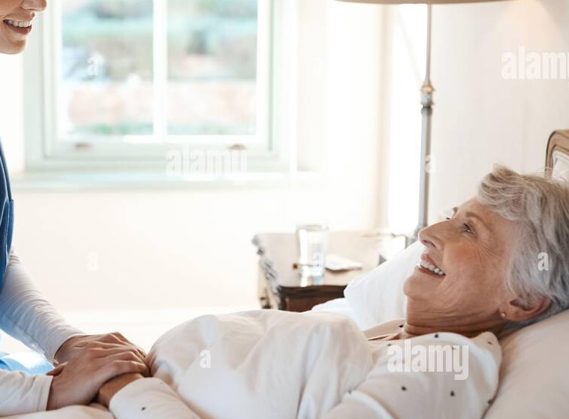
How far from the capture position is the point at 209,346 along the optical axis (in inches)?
52.7

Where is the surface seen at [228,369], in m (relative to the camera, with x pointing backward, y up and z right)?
(-1.27, -0.21, -0.07)

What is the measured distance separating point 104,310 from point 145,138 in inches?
28.5

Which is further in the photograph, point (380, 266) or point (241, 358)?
point (380, 266)

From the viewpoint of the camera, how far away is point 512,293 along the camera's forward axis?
1445 mm

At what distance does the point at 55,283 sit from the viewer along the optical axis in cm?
368

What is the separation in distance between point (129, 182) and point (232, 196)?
40 centimetres

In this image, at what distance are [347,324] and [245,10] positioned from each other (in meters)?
2.75

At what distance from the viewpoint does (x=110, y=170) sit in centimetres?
386

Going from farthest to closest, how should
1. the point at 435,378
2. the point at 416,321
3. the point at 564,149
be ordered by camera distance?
the point at 564,149 > the point at 416,321 > the point at 435,378

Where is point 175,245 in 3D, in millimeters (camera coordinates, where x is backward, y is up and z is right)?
(-3729, -143, -428)

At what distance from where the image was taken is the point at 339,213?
3767 millimetres

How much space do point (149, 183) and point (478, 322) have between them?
7.64 feet

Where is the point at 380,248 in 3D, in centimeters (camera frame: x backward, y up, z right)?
(-264, -11, 26)

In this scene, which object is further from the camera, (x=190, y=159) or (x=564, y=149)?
(x=190, y=159)

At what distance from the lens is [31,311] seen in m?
1.63

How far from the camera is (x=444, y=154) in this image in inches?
113

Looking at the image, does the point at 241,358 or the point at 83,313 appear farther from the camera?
the point at 83,313

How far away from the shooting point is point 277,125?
3.92 meters

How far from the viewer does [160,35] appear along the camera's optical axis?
3832mm

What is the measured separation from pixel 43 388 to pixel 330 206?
8.21ft

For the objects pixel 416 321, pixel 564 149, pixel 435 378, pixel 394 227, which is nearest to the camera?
pixel 435 378

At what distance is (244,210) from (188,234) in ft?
0.79
